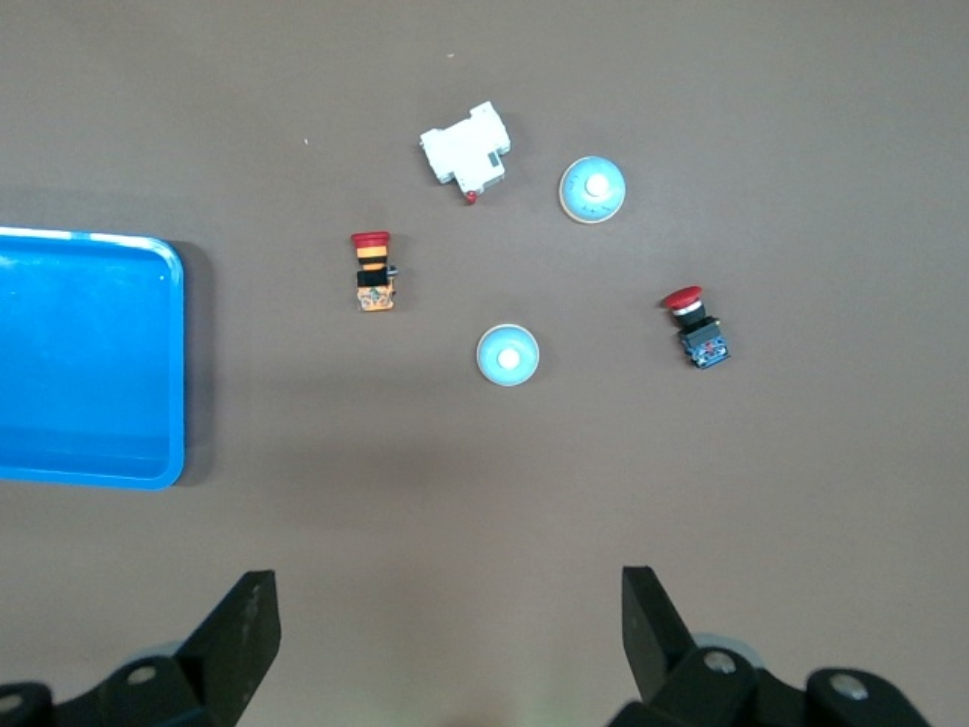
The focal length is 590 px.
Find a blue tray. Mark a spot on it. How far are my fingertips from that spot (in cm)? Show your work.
Where the fingertips would meet: pixel (449, 579), depth ≈ 16.4 cm
Blue tray: pixel (93, 318), depth ≈ 61.7 cm
Ahead = object depth - fingertip depth = 61.7 - 16.4 = 45.3 cm
Right of the fingertips ≈ -40.8 cm
Down from the fingertips ≈ -11.0 cm
Straight-line distance = √(ahead² + right² + down²) = √(45.3² + (-40.8)² + (-11.0)²) = 61.9 cm
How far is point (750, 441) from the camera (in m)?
0.62
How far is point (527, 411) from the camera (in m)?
0.62
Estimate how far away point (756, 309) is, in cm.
59.6
